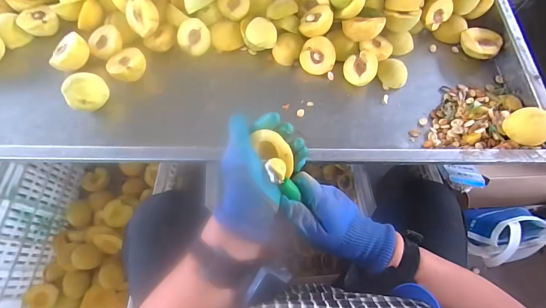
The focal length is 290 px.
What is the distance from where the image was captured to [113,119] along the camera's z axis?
1.820 feet

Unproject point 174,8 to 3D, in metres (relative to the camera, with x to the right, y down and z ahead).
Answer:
(-0.200, -0.295, 0.586)

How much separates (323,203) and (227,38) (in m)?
0.419

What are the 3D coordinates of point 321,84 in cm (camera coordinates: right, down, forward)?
(9.9, -14.2, 58.8)

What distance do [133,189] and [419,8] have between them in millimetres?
878

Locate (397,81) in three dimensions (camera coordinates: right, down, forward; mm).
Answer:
(245, -142, 567)

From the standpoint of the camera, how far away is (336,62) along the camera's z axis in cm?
59.8

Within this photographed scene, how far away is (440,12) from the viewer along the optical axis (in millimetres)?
594

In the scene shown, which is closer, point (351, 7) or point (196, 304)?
point (196, 304)

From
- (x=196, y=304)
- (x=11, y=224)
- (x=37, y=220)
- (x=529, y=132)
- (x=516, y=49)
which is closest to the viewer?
(x=196, y=304)

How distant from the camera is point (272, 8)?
56.5 cm

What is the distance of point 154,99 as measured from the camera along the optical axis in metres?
0.576

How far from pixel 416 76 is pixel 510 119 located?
18.2 cm

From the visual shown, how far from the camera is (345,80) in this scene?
1.922 feet

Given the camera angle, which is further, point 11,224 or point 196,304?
point 11,224

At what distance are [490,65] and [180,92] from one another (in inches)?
25.05

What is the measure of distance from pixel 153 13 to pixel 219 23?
126 millimetres

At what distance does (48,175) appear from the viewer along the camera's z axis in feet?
2.470

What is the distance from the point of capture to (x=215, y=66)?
60.1cm

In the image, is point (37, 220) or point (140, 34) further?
point (37, 220)

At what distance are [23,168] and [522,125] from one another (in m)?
1.025

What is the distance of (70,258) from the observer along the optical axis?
72.6cm

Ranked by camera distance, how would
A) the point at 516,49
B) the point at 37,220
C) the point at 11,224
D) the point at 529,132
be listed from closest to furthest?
the point at 529,132 < the point at 516,49 < the point at 11,224 < the point at 37,220
